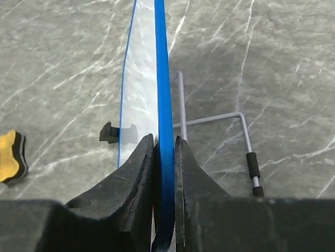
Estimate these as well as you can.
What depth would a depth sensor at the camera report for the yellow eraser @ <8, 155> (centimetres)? approx. 43.3 cm
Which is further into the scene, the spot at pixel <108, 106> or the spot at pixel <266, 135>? the spot at pixel <108, 106>
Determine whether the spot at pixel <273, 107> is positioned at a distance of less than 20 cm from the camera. no
